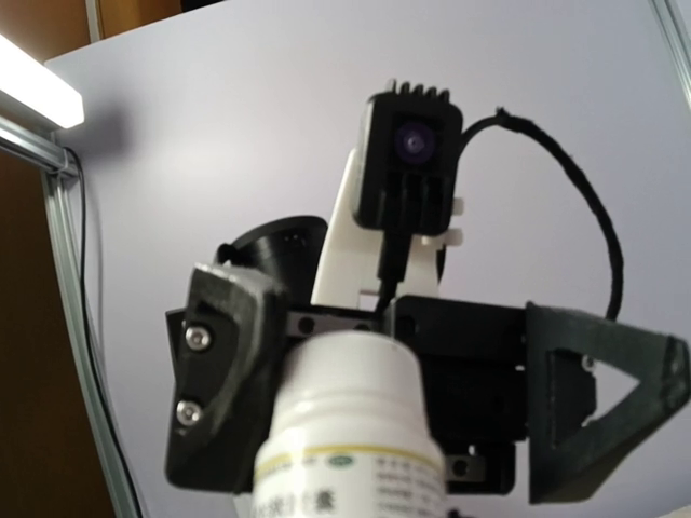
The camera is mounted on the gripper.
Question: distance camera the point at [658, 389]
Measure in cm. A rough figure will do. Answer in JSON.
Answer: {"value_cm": 12}

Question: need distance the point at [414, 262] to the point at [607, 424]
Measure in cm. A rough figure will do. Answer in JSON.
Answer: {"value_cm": 10}

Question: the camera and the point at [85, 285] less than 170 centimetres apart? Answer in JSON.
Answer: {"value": true}

